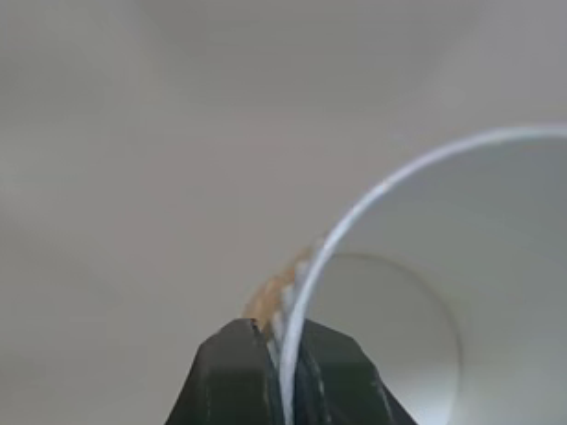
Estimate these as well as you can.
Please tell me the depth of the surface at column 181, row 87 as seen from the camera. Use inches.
9.6 in.
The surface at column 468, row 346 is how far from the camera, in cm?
15.0 cm.
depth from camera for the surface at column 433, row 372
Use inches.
6.1 in.
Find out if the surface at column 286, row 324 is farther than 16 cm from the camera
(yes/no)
No.
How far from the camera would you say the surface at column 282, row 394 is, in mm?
72 mm.
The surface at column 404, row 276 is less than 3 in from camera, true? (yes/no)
No.
